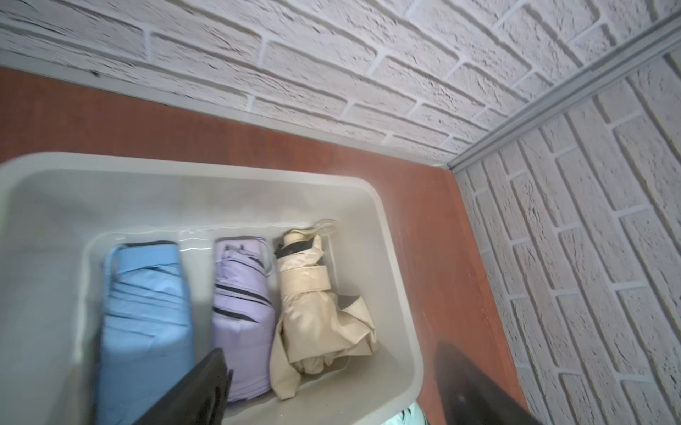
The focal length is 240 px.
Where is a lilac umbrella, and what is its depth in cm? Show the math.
Position in the image: (239, 312)
Edge pixels: (212, 320), (276, 320)
Apparent span = 276 - 212 = 64 px
Physical span: about 6.8 cm
Depth = focal length * physical span / apparent span = 240 * 6.8 / 64 = 25.5 cm
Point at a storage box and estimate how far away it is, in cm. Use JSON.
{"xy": [402, 294], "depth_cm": 24.6}
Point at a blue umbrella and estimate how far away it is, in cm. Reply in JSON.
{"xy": [147, 312], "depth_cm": 22.8}
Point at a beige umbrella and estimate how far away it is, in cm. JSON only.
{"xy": [313, 312], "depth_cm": 27.5}
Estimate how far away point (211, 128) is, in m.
0.369
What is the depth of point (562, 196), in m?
0.519
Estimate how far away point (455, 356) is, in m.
0.082
